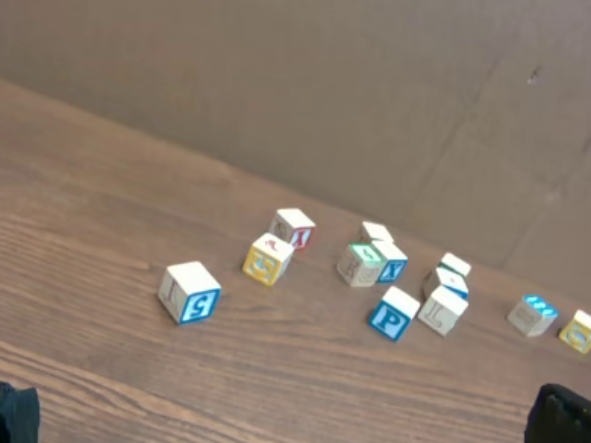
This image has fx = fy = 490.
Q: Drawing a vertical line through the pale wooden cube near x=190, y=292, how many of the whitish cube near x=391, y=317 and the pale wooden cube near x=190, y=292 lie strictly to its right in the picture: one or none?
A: one
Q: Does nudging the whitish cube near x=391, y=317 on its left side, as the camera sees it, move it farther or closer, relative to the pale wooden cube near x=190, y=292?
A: farther
